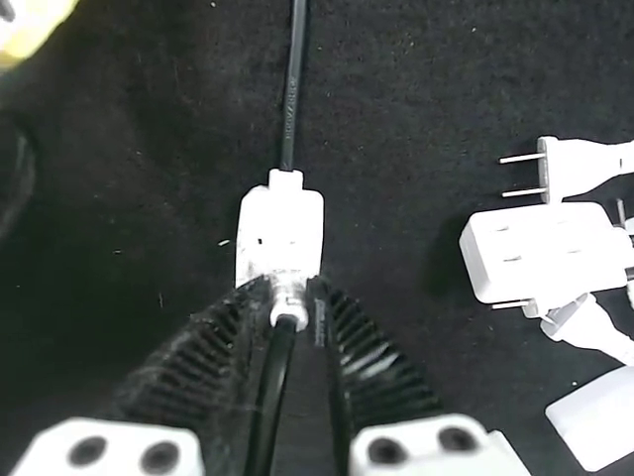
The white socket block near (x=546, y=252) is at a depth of 6.0 inches.
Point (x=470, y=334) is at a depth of 7.7 inches.
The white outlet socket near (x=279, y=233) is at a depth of 6.0 inches.
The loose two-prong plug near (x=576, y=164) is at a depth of 6.0 inches.
